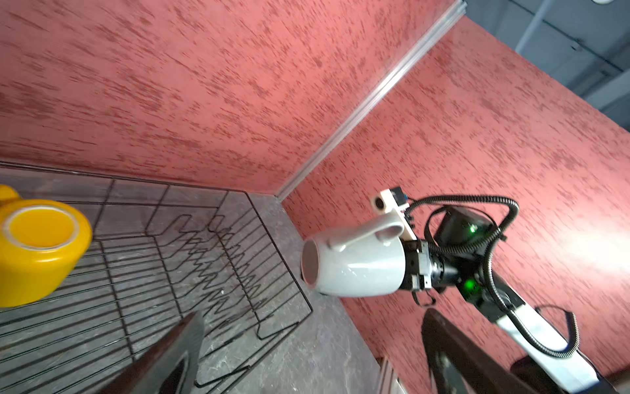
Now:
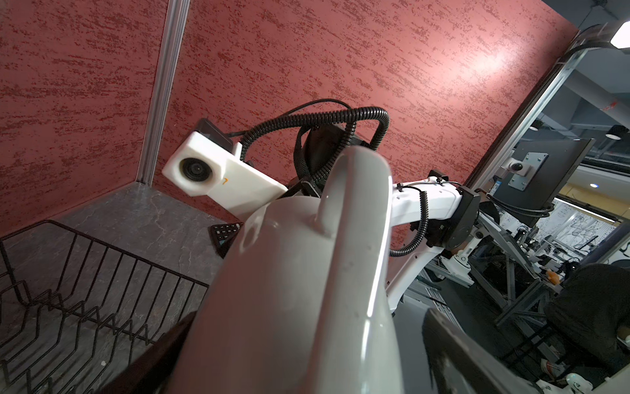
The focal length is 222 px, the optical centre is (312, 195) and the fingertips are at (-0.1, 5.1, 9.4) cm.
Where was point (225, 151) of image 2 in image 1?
[395, 202]
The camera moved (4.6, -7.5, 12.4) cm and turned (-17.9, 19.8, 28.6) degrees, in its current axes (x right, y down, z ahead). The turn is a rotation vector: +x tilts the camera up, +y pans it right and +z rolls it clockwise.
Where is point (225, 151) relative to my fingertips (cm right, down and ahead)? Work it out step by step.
Match in image 1: (395, 202)
Lens distortion: small
Without the rotation = (395, 202) rotated by (17.9, -19.8, -28.6) degrees = (296, 112)
Disparity in x = 296 - 225 = 71 px
Pixels from centre = 296 - 312 = -16 px
Depth = (focal length * move right - pixels from centre * move ahead) / disparity = (222 * 4.6 - (-16) * 12.4) / 71 = (1021.2 - (-198.4)) / 71 = 1219.6 / 71 = 17.2 cm
Right of the camera ~ -6.7 cm
Down from the camera ~ -3.2 cm
Offset = (right, down, depth) - fingertips = (-6.7, -3.2, 17.2) - (-0.1, 5.1, 9.4) = (-6.6, -8.3, 7.8) cm
Would the fingertips close on that exact spot? no
